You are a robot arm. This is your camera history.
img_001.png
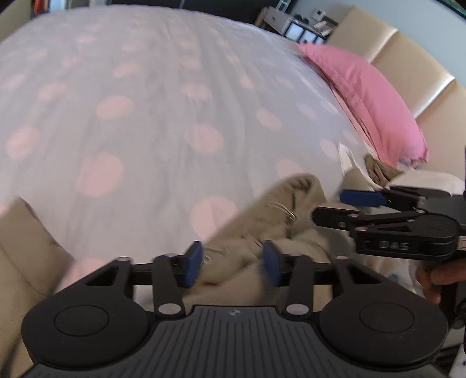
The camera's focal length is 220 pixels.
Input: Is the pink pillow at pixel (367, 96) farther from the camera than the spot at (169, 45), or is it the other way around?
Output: The pink pillow at pixel (367, 96)
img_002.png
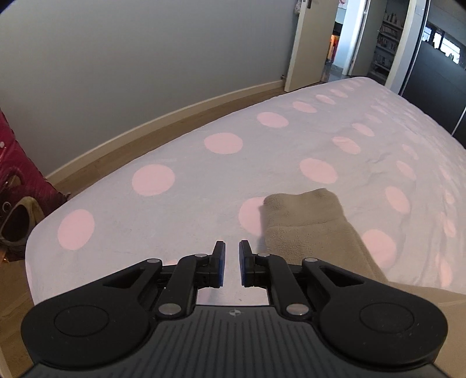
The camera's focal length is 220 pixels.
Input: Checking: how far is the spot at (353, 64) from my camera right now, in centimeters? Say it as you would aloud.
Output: Two hundred sixty-five centimetres
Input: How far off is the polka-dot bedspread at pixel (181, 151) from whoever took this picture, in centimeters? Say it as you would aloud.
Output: Thirty-seven centimetres
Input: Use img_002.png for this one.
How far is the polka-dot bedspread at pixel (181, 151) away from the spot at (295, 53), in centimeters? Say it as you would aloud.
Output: One hundred seventy-one centimetres
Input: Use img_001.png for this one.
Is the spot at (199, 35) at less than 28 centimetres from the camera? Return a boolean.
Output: False
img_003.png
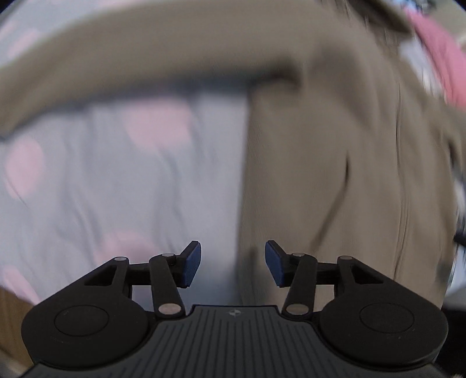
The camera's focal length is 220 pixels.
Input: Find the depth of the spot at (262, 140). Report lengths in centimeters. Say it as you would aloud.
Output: Twenty-four centimetres
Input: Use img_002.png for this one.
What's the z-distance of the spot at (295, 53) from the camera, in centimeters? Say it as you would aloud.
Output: One hundred fifty-two centimetres
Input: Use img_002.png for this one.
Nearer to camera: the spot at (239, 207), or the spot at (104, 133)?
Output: The spot at (239, 207)
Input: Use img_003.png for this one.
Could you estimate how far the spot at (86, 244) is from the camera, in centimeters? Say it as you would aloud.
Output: Eighteen centimetres
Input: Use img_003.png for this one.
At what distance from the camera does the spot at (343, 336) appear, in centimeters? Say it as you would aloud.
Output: Four centimetres
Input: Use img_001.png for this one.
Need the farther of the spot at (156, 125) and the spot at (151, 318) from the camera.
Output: The spot at (156, 125)
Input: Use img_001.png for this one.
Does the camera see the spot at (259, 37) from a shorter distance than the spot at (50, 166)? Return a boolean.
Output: False
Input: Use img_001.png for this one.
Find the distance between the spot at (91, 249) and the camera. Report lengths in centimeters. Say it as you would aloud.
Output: Twenty centimetres
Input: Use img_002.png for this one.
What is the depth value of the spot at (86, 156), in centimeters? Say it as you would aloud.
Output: One hundred two centimetres
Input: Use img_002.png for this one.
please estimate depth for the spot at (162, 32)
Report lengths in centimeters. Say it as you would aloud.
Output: Eighty-six centimetres
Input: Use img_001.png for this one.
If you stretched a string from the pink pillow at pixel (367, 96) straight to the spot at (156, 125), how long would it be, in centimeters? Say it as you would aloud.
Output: Eighty-one centimetres
